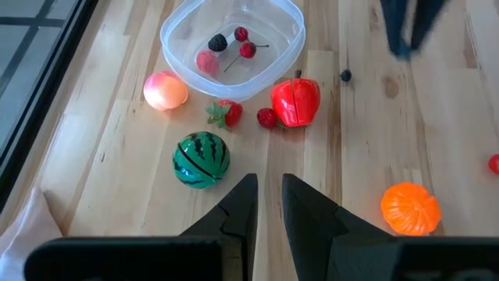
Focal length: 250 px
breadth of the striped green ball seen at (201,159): 6 cm
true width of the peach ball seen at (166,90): 5 cm
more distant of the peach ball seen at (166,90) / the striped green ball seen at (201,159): the peach ball
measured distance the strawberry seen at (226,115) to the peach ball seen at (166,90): 8 cm
